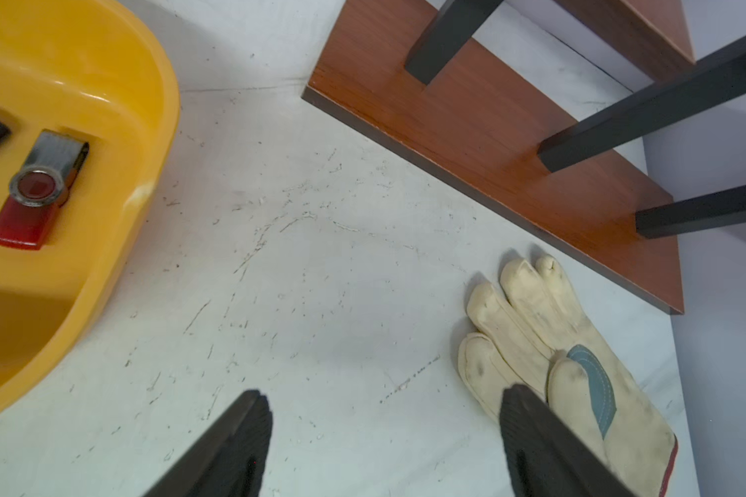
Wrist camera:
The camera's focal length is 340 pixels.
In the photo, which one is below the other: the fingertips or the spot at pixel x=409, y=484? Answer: In the photo, the spot at pixel x=409, y=484 is below the fingertips.
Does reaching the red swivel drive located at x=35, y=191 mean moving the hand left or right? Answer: The red swivel drive located at x=35, y=191? left.
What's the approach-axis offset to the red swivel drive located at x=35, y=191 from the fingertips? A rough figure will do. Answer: Roughly 3 inches ahead of the tips.
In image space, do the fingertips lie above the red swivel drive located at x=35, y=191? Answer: No.
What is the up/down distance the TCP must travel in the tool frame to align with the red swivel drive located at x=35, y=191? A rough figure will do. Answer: 1 inch up.
